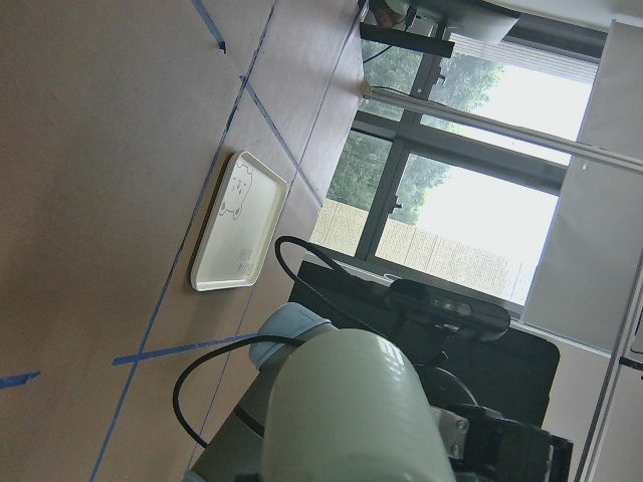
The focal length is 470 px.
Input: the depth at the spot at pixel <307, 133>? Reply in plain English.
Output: The z-distance from the camera to the spot at pixel <307, 133> is 1.015 m.
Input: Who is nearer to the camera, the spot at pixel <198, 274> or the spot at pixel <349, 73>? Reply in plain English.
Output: Looking at the spot at pixel <198, 274> and the spot at pixel <349, 73>, what sits nearer the lens is the spot at pixel <198, 274>.
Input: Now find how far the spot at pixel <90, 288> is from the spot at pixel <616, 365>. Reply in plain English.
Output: The vector from the spot at pixel <616, 365> to the spot at pixel <90, 288> has a length of 1.413 m.
